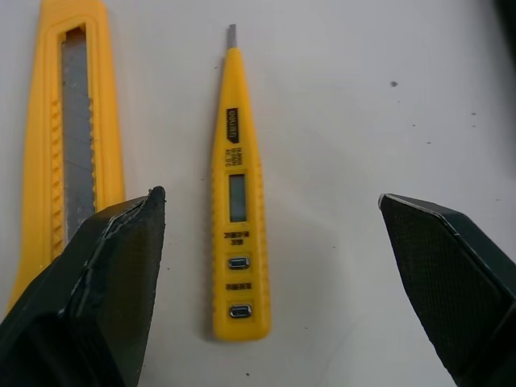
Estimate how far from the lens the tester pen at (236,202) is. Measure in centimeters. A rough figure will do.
11 centimeters
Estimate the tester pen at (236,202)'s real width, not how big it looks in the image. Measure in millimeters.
18 millimeters
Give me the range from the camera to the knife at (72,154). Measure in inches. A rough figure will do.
5 inches
